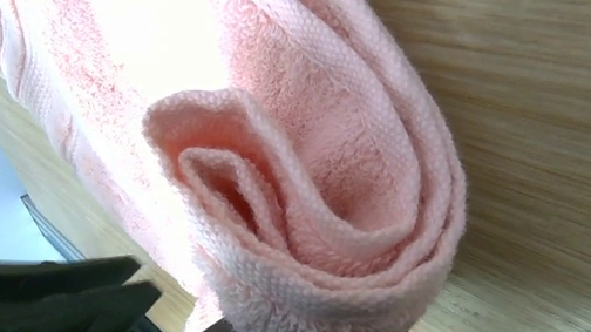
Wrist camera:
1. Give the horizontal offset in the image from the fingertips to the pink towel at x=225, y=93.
left 1.6 cm
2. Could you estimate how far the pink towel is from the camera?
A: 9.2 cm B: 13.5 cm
A
